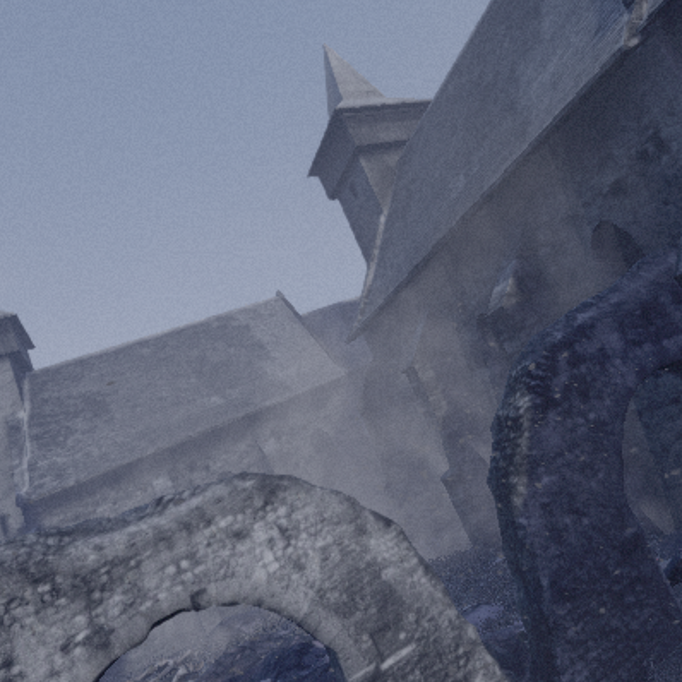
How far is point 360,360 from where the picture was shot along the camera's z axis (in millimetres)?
27997

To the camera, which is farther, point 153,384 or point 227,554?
point 153,384

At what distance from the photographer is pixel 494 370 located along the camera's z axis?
1289cm

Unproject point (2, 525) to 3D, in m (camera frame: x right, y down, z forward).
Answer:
(-12.93, 7.04, 24.36)

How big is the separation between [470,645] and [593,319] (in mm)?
4141

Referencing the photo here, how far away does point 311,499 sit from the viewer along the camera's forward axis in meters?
6.61

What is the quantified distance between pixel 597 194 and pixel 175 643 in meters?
21.8

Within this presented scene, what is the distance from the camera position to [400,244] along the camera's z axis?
1684 cm

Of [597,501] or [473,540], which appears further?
[473,540]

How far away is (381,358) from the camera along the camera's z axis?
18.5m

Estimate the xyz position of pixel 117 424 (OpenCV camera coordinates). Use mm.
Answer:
(-9153, 3352, 25148)

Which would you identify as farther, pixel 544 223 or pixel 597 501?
pixel 544 223

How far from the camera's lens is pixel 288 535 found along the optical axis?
6.47 meters

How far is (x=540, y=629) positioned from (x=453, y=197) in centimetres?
965

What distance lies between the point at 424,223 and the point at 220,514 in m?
10.5

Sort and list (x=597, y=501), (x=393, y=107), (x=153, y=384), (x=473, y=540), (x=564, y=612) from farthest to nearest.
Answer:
(x=153, y=384) > (x=393, y=107) > (x=473, y=540) > (x=597, y=501) > (x=564, y=612)

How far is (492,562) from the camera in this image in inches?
484

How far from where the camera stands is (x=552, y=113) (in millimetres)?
8525

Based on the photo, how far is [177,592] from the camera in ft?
20.2

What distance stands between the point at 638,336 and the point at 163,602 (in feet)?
20.6

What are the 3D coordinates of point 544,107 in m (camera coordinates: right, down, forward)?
(3.66, -4.21, 9.12)

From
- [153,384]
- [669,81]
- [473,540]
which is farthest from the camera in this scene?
[153,384]

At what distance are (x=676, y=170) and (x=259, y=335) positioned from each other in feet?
79.1
